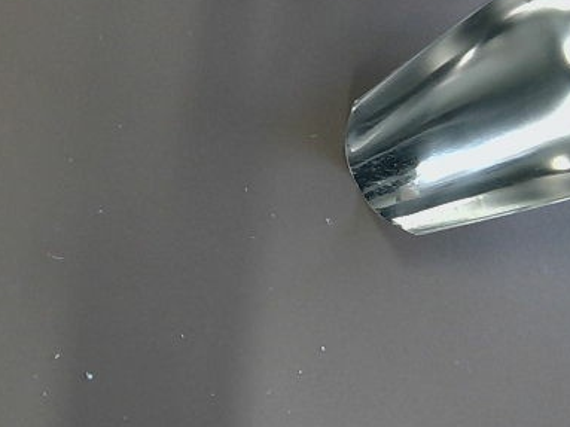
Prompt: What distance separates the metal scoop at (x=524, y=103) from pixel (x=371, y=293)?
(A) 11.4 cm (B) 25.0 cm (C) 55.0 cm (D) 5.2 cm
Response: (A) 11.4 cm

Prompt: What distance is pixel (x=128, y=287) from the camera at?
(A) 68.0 cm (B) 265.7 cm (C) 134.4 cm (D) 34.4 cm
Response: (D) 34.4 cm

Prompt: What distance separates pixel (x=69, y=280) from the camera?
(A) 34.5 cm (B) 23.8 cm (C) 50.0 cm
Response: (A) 34.5 cm

Prompt: The metal scoop at (x=524, y=103) is how far from the camera?
(A) 30.5 cm (B) 46.6 cm
Response: (A) 30.5 cm

